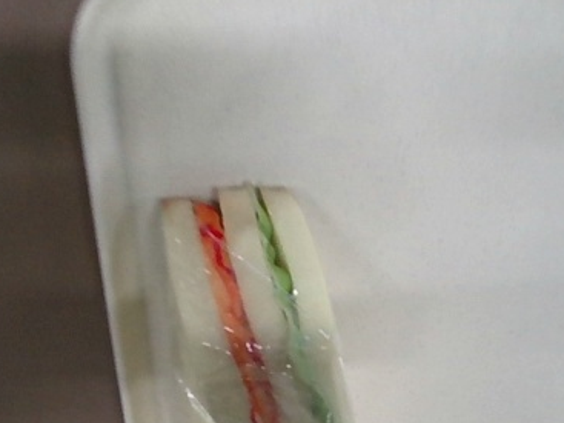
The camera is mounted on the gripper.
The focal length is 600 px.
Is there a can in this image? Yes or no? No
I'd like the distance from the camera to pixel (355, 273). 23.3 centimeters
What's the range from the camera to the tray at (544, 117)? 21.9 centimeters
